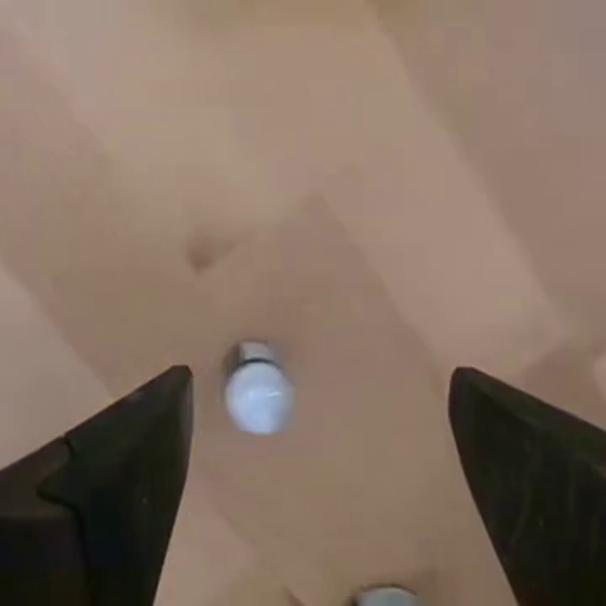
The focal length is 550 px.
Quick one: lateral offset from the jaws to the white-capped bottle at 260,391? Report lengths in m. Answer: left: 0.017 m
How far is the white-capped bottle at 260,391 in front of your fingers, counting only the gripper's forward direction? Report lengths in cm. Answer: 3.1 cm
